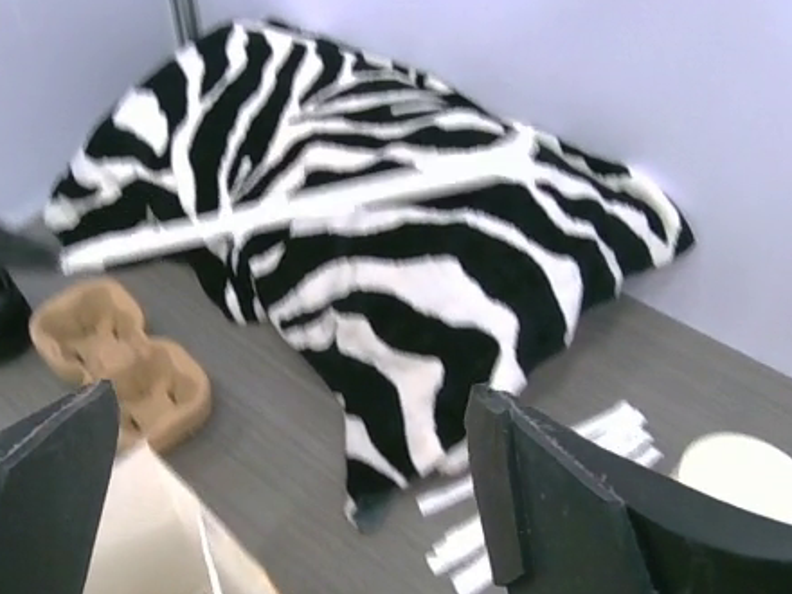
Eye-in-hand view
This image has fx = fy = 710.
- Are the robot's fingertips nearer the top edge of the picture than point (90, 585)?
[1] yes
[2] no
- 1
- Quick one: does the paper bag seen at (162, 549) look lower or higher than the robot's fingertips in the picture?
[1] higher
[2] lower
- 2
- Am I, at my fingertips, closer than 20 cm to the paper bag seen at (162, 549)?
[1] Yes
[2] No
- 2
